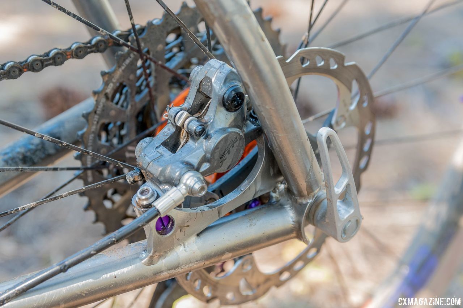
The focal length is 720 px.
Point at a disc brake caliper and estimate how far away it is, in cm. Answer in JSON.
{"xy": [196, 140], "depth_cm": 32.3}
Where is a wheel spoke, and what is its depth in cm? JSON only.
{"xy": [208, 37], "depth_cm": 37.8}
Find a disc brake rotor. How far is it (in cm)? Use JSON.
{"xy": [340, 120], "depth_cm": 39.4}
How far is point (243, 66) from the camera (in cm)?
30.7
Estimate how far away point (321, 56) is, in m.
0.361
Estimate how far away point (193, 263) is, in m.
0.340
